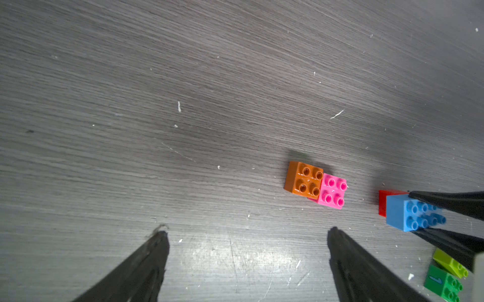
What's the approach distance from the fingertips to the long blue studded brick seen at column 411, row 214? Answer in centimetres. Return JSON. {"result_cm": 6.7}
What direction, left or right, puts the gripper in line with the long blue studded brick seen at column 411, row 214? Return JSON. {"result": "right"}
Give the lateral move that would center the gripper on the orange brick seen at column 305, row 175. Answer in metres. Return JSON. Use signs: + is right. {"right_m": 0.059}
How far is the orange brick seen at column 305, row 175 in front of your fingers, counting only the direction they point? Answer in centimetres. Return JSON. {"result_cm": 7.7}
